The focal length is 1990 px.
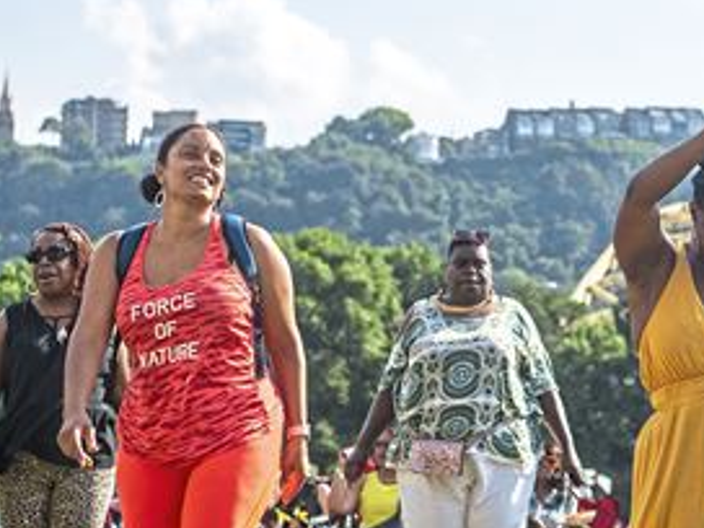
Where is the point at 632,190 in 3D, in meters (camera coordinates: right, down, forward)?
(0.80, -0.21, 5.63)

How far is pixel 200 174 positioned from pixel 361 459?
9.40 feet

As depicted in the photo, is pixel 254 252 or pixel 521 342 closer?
pixel 254 252

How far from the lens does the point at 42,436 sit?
7993 millimetres

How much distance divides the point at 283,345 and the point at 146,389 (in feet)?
1.40

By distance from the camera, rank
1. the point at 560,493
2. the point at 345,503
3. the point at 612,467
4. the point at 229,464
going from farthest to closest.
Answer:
the point at 612,467 → the point at 560,493 → the point at 345,503 → the point at 229,464

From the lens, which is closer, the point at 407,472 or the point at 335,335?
the point at 407,472

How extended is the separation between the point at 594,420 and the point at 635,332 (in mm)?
60228

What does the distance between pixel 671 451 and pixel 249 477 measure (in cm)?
121

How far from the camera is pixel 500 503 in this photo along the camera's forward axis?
875cm

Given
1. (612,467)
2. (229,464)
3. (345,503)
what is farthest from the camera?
(612,467)

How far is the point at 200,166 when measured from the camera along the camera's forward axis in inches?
232

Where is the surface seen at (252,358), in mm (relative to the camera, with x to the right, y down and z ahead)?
(-287, 273, 5780)

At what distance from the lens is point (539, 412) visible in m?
9.14

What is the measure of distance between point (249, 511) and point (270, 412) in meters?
0.30

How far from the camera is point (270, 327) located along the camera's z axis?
232 inches

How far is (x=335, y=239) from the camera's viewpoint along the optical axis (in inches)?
2828

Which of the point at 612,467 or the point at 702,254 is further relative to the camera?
the point at 612,467

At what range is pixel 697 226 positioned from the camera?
5.83m

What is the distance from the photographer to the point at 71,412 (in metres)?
5.82

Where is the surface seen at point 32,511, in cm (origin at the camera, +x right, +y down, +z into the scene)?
(-127, 98, 801)

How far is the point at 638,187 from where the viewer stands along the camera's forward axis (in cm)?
559

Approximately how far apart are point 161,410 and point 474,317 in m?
3.57
